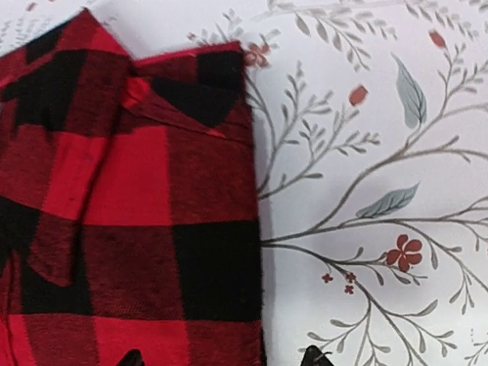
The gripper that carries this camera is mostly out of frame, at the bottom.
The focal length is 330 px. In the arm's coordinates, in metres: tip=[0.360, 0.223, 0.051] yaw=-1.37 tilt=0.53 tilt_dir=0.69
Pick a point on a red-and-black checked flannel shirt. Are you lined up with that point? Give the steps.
Red-and-black checked flannel shirt: at (100, 239)
Spot straight below the gripper: (237, 336)
Gap right in the picture ≈ -0.053 m
Gap up in the picture ≈ 0.036 m
Picture right, in the arm's axes = (cos(yaw), sin(yaw)) = (cos(-1.37), sin(-1.37)) = (0.199, -0.980)
Picture up, in the arm's axes = (-sin(yaw), cos(yaw)) = (0.980, 0.199)
Move = gap right × picture right + gap up × picture up = -0.053 × (0.199, -0.980) + 0.036 × (0.980, 0.199) = (0.025, 0.059) m
Target = tip + move = (0.360, 0.223) + (0.025, 0.059) = (0.385, 0.282) m
Length of the move = √(0.025² + 0.059²) = 0.064 m
Lined up (within 0.02 m)? 0.064 ≥ 0.02, so no
